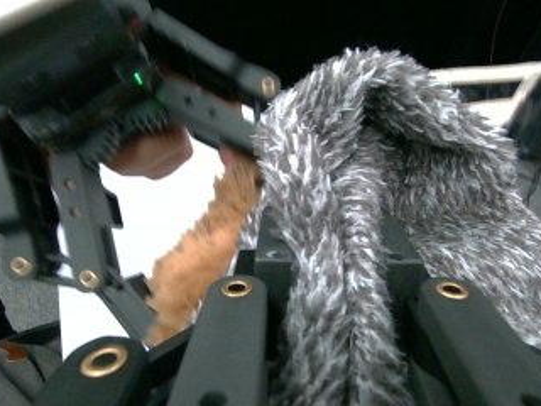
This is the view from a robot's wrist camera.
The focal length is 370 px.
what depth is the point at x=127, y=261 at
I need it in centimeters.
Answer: 41.4 cm
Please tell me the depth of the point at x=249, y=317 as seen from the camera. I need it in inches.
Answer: 2.5 in
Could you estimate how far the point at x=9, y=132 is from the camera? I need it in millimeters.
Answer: 134 mm
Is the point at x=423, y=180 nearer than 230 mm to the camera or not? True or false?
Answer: true
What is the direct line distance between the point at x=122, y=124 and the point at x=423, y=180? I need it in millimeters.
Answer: 111 mm
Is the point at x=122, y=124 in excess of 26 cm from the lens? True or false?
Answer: false
